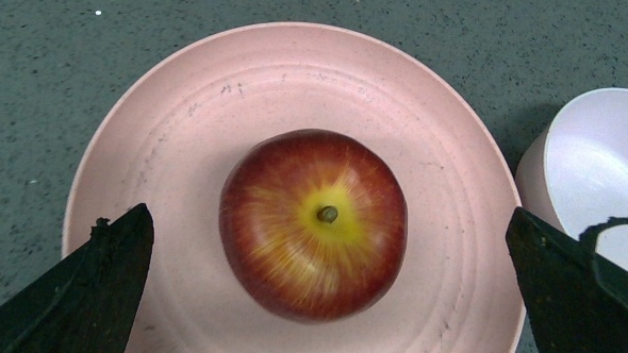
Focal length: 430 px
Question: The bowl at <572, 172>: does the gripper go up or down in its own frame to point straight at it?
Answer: Down.

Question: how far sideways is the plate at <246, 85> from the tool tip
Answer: 3 cm left.

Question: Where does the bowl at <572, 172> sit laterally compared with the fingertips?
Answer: 17 cm right.

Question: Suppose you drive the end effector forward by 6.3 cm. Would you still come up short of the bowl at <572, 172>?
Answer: Yep.

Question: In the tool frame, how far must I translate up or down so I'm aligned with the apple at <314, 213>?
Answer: 3 cm down.

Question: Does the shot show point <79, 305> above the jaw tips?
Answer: Nope.

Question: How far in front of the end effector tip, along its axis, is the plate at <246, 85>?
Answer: ~15 cm.

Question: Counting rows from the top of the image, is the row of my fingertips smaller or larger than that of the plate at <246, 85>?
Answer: Larger.

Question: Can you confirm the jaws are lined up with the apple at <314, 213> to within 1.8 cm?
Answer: Nope.

